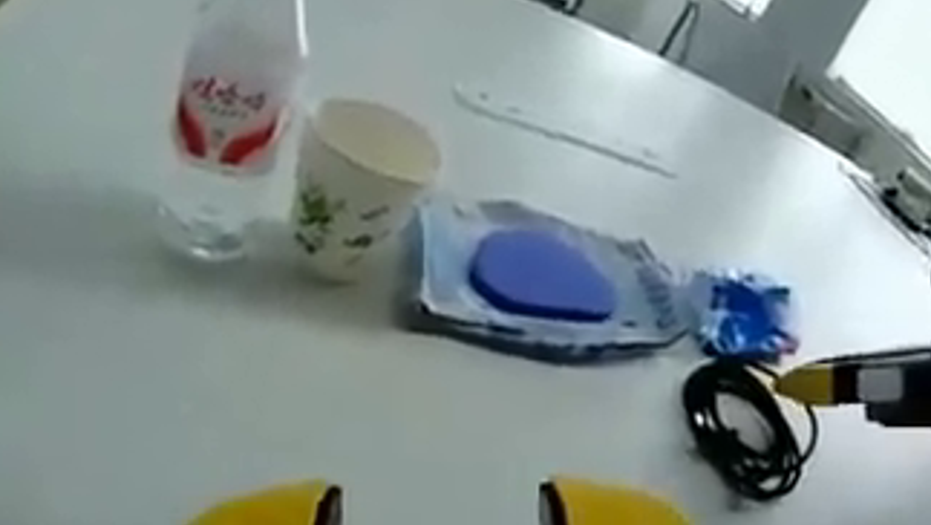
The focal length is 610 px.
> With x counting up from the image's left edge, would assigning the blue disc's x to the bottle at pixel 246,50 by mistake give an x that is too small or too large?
too large
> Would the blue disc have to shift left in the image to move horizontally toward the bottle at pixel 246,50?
yes
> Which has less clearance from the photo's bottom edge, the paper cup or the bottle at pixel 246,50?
the paper cup
